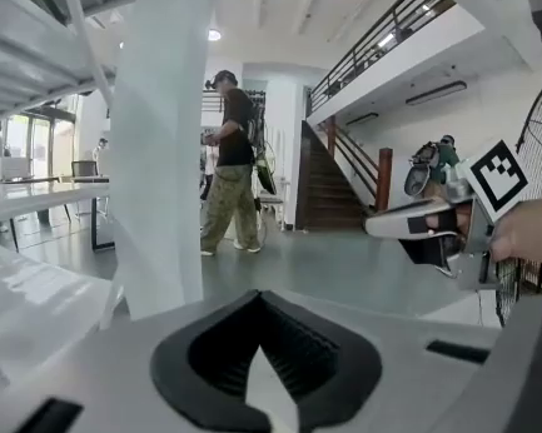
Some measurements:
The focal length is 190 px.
Relative to the camera, pixel (381, 250) sits at a depth of 2024 mm.
Of pixel (197, 200) and pixel (346, 238), the shallower in depth is pixel (197, 200).
In camera coordinates, pixel (362, 283) has a depth of 1387 mm.
A string stretched from pixel (193, 53) to pixel (378, 305) would measure 1586 mm.
